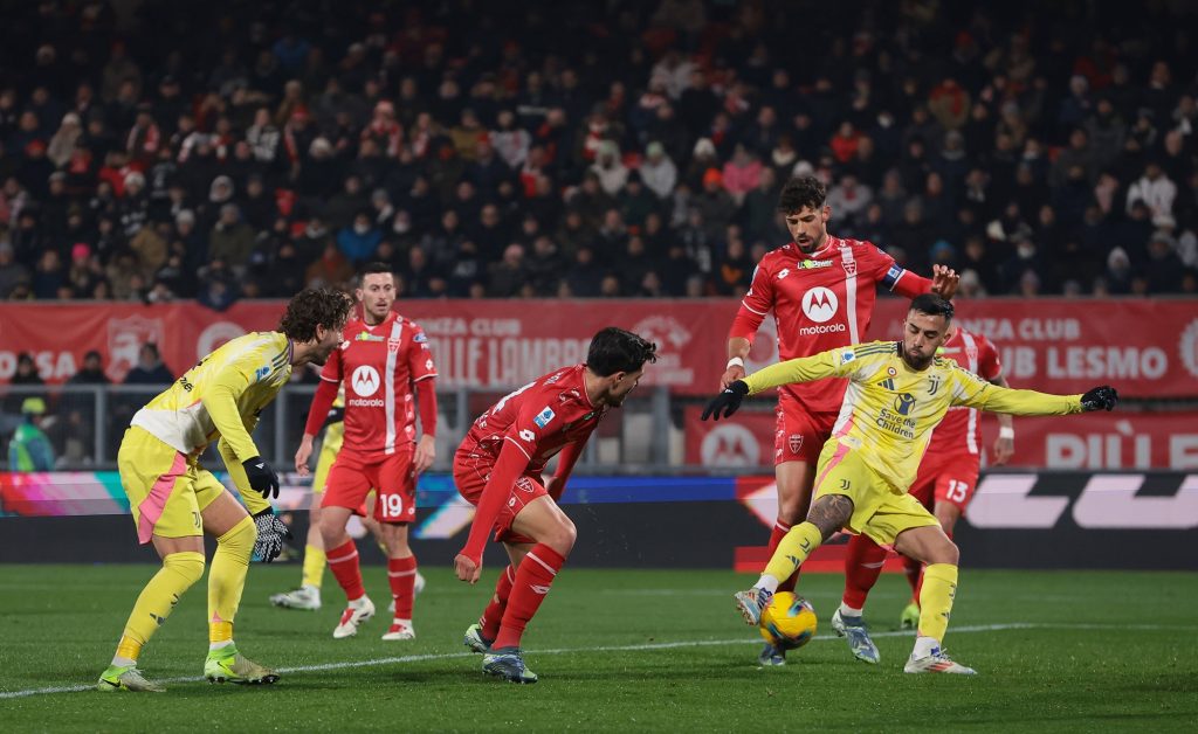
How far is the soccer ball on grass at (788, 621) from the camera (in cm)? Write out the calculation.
Endpoints: (788, 591), (788, 650)
Actual span ~ 28.3 cm
Span in the image = 650 - 591 = 59 px
Focal length ~ 3560 px
Distance from the camera = focal length * actual span / span in the image = 3560 * 28.3 / 59 = 1707.6 cm
